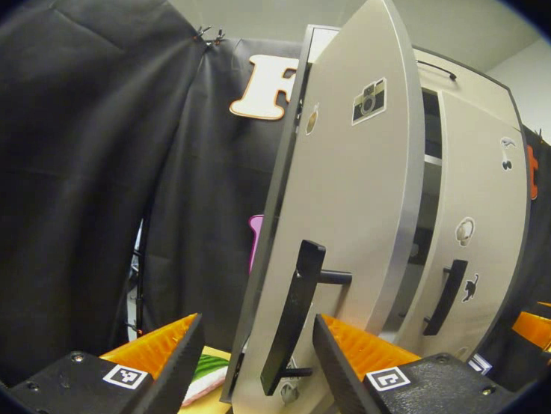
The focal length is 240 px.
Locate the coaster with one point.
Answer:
[203,378]

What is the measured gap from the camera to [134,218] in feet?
1.86

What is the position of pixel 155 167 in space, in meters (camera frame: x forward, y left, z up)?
(0.617, 0.341, 0.132)

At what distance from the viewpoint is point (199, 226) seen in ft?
2.29

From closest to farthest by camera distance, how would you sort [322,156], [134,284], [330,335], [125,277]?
[330,335] → [322,156] → [125,277] → [134,284]

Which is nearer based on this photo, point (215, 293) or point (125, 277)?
point (125, 277)

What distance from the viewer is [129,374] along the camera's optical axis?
5.1 cm

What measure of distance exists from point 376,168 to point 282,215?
0.20 meters

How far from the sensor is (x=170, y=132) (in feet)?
2.12

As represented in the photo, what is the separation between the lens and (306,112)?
32.9 cm

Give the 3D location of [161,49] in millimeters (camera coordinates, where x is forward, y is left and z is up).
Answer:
(508, 329, 547)

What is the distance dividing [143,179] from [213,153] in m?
0.23

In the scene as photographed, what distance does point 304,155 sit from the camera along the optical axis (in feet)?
0.97

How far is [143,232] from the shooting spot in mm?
638

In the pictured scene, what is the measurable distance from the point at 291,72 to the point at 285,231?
66.4cm

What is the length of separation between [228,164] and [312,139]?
0.47m

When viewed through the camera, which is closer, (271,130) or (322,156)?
(322,156)

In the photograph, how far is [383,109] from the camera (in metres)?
0.14
